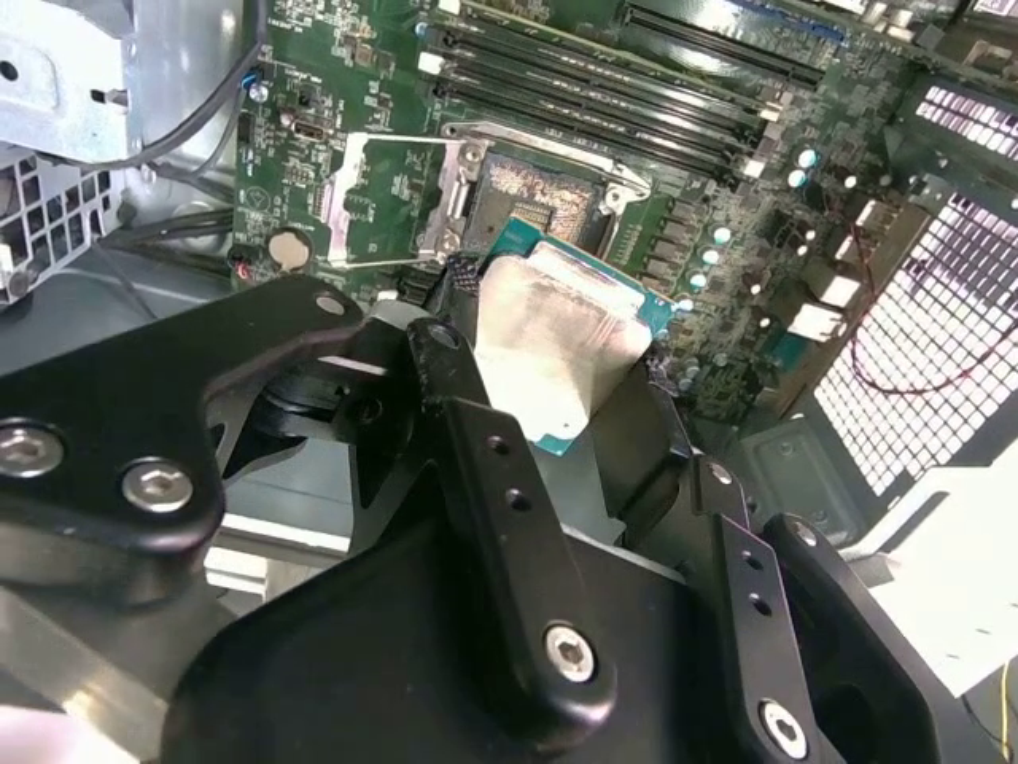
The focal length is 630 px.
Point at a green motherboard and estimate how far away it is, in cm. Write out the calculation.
Position in the image: (694, 142)
Endpoints: (258, 76), (838, 233)
Apparent span = sqrt((838 - 258)^2 + (233 - 76)^2) = 601 px
True span: about 28.1 cm
Distance = focal length * true span / apparent span = 630 * 28.1 / 601 = 29.5 cm
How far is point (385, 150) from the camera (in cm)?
29.5
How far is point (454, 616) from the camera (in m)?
0.069
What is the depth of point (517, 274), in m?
0.137
